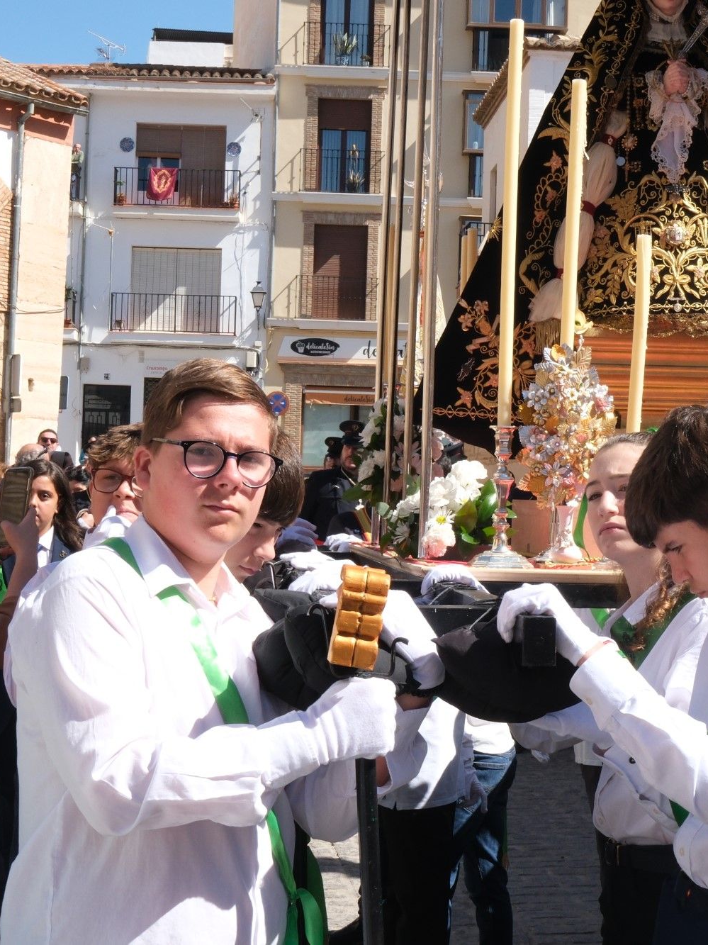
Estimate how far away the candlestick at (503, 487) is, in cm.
388.7
